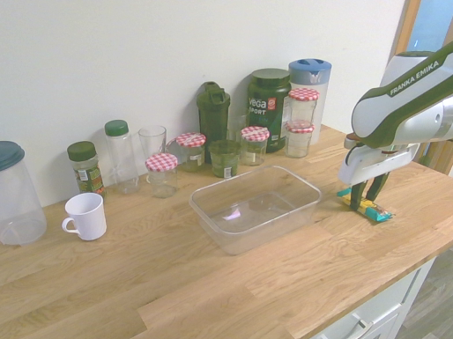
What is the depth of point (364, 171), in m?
0.724
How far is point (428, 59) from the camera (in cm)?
46.4
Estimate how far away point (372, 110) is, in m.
0.559
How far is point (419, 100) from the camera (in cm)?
48.1
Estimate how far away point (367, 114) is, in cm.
56.9
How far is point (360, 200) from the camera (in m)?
0.796
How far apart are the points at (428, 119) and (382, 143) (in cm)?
7.4
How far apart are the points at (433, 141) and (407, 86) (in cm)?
15.1
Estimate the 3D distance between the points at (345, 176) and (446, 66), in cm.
30.3
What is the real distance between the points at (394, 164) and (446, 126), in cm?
20.6
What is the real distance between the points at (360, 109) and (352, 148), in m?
0.121
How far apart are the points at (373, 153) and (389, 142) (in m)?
0.137
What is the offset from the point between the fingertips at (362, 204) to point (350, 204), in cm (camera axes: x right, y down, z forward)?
-3.5, 0.0, -1.1
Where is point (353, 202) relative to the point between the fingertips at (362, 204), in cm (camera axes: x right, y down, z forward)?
-3.4, -0.4, -2.6
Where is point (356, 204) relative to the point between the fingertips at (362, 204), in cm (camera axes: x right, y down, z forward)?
-3.0, 0.1, -3.1
